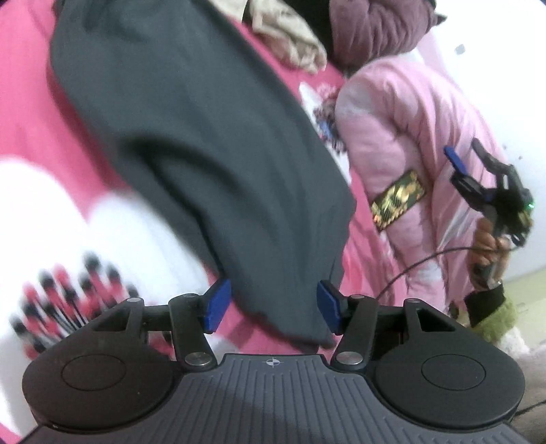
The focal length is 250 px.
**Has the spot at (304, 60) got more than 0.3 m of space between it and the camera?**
yep

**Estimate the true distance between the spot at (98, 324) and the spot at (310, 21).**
1.000 m

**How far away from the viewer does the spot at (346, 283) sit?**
0.359 m

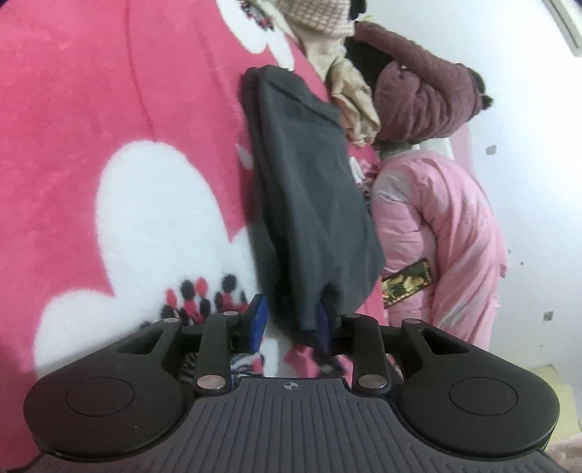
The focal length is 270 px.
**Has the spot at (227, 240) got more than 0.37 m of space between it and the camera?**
nope

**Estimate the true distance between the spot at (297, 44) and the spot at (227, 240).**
0.395 m

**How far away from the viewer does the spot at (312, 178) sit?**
0.233 m

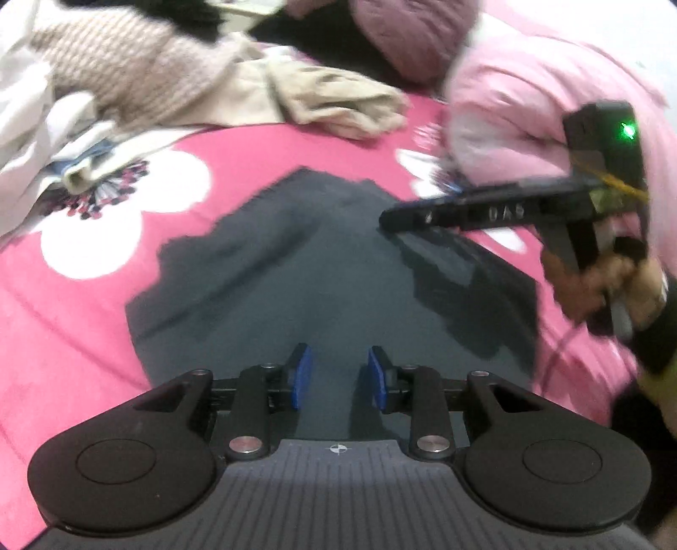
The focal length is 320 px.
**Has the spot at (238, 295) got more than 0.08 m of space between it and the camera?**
yep

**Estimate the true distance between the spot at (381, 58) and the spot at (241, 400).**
0.882 m

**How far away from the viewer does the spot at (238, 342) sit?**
0.176 m

